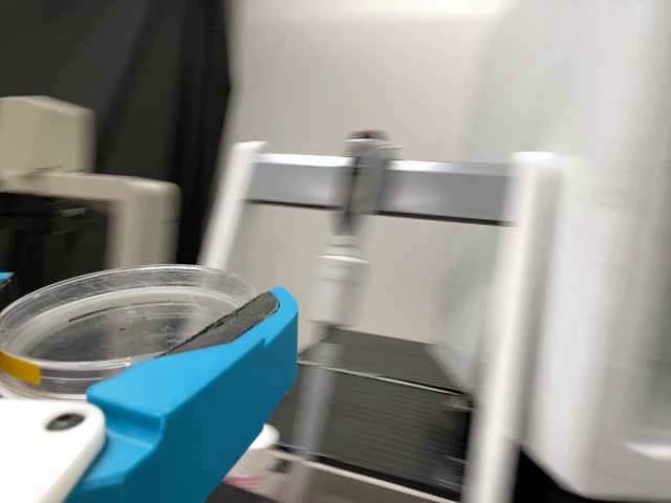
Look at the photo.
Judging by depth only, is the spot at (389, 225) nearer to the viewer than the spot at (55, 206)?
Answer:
no
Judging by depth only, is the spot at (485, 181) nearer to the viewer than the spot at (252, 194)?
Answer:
yes
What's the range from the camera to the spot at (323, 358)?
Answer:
39.5 centimeters
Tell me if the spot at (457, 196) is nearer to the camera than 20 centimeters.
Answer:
no
